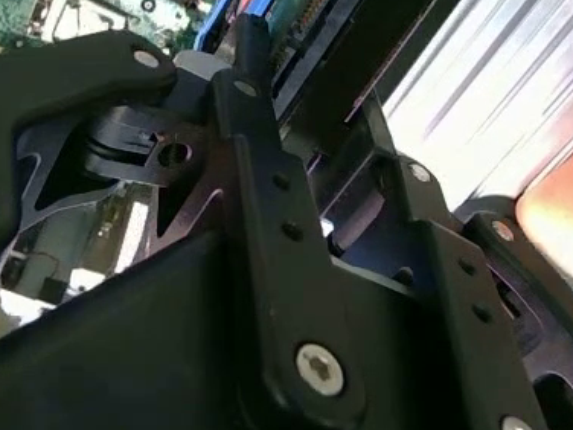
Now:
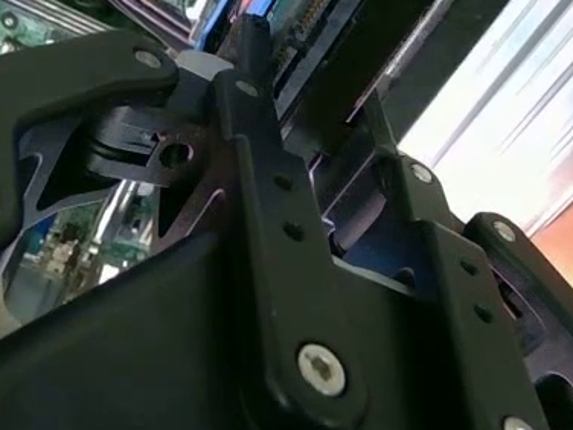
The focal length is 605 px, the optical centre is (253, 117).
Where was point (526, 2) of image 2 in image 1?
out of view
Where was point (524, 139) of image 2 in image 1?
[538, 79]
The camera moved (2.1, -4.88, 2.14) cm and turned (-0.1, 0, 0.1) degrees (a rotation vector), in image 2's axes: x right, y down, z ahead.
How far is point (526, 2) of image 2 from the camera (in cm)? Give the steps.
Same point in image 1: out of view, so can't triangulate
Depth by eye ≈ 41.2 cm
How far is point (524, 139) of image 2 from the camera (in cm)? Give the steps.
Same point in image 1: (538, 79)
Lens distortion: small
With the camera's turn undone = (538, 79) rotated by (0.1, 0, -0.1) degrees = (538, 77)
Parallax in y = 77 − 139 = -62 px
Pixels from centre = 77 − 117 = -40 px
Depth = (focal length × move down − pixels from centre × move ahead) ÷ parallax = (605 × (-4.88) − (-40) × 2.14) ÷ (-62) = (-2952.4 − (-85.6)) ÷ (-62) = -2866.8 ÷ (-62) = 46.2 cm
